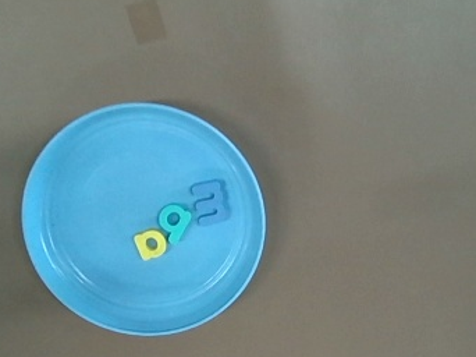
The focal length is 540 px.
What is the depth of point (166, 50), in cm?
41.9
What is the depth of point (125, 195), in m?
0.45
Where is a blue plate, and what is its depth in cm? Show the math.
Pixel: (139, 269)
Edges: (22, 219), (265, 219)
Size in pixels = 265 − 22 = 243 px
True size ≈ 19.7 cm
Depth = focal length × true size ÷ size in pixels = 540 × 19.7 ÷ 243 = 43.8 cm
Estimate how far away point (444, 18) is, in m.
0.41
